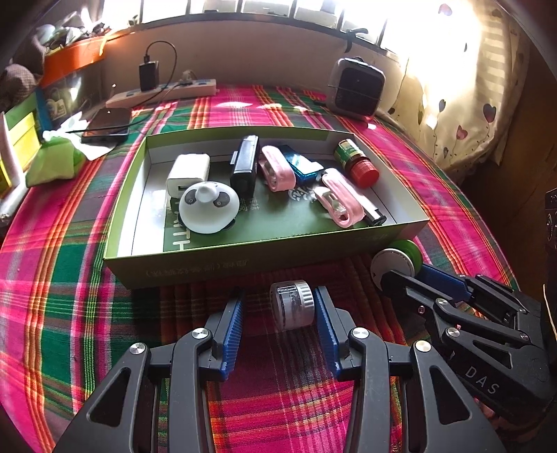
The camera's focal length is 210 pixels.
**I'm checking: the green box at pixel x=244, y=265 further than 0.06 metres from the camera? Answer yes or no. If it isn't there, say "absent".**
Yes

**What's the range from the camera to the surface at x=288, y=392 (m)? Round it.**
Depth: 0.10 metres.

